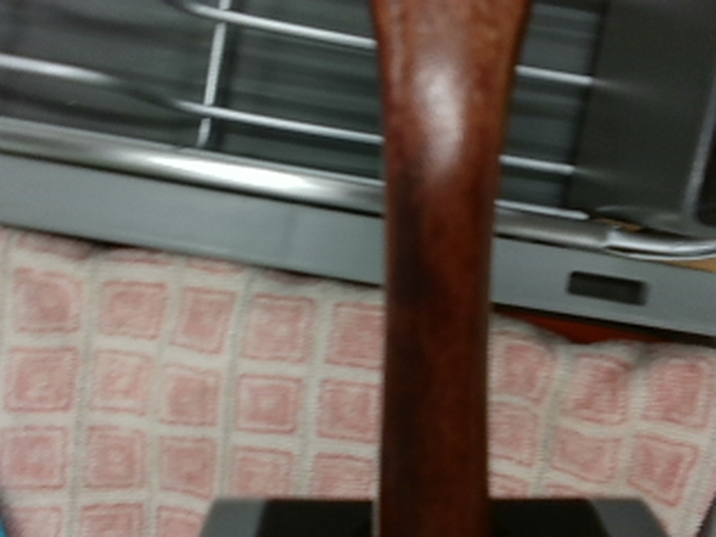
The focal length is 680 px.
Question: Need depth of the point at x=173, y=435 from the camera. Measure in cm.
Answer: 19.6 centimeters

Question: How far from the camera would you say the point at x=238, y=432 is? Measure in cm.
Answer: 19.3 centimeters

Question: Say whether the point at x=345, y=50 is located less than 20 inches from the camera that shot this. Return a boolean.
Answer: true

